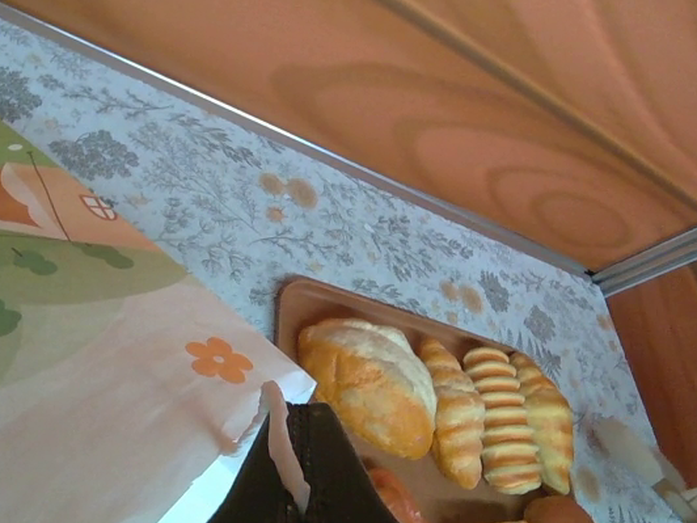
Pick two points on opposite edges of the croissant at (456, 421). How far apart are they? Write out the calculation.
Actual size ≈ 12.4 cm
Edges: (448, 352), (465, 487)
Apparent size = √((465 - 448)² + (487 - 352)²) = 136 px
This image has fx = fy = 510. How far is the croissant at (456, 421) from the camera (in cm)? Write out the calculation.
Depth = focal length × actual size / apparent size = 510 × 12.4 / 136 = 46.5 cm
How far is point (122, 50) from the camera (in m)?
0.534
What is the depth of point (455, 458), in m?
0.464
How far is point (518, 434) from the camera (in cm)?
50.4
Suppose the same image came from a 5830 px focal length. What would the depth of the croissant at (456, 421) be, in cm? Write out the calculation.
Depth = focal length × actual size / apparent size = 5830 × 12.4 / 136 = 531.6 cm
